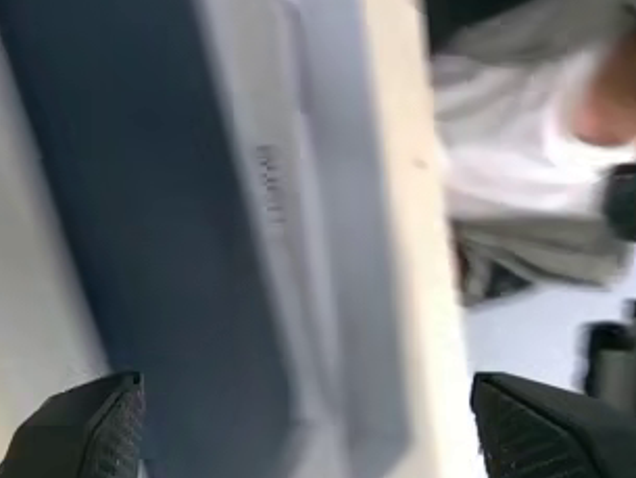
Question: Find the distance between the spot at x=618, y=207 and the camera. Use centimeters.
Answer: Maybe 25 cm.

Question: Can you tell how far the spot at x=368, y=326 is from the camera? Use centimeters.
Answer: About 33 cm.

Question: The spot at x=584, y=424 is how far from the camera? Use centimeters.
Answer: About 8 cm from the camera.

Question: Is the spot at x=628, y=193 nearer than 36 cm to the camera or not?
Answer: yes

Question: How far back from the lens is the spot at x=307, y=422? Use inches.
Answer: The camera is 9 in from the spot at x=307, y=422.

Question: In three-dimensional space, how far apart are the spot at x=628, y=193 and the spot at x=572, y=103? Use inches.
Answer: roughly 29 in

